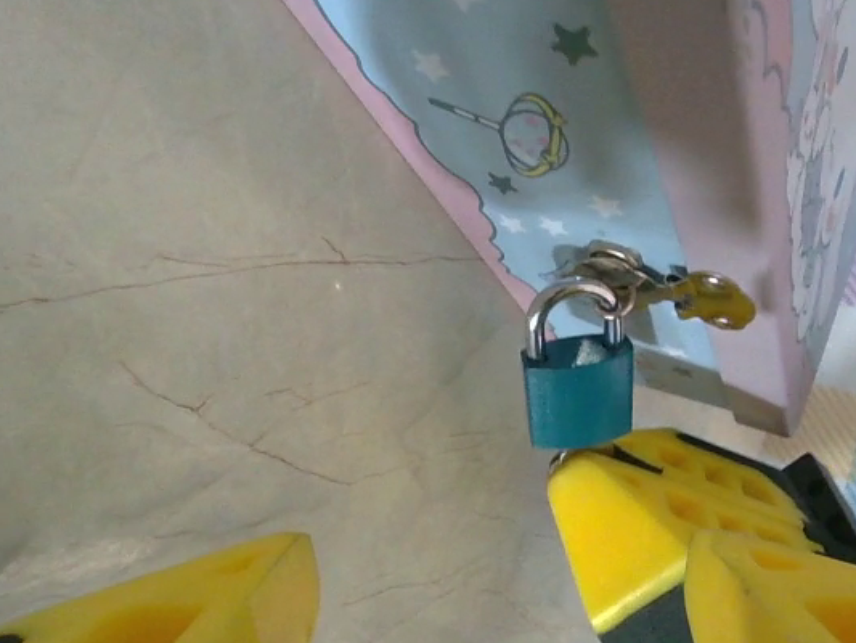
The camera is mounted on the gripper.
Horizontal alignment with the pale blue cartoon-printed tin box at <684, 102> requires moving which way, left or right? Right.
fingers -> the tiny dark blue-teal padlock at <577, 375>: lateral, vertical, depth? Right: 1.7 centimeters, up: 0.3 centimeters and forward: 4.9 centimeters.
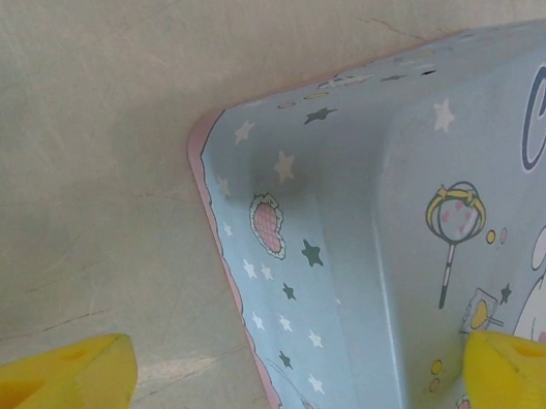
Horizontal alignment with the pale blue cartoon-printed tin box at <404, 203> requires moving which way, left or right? Right.
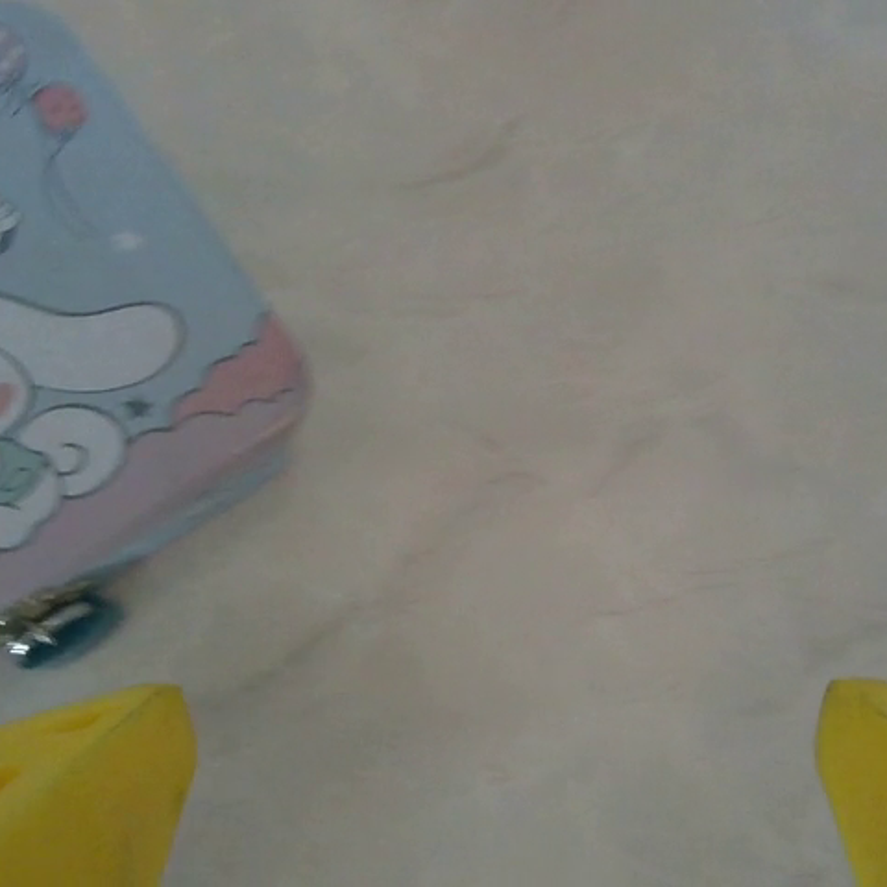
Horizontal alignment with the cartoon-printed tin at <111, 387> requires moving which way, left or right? Left.
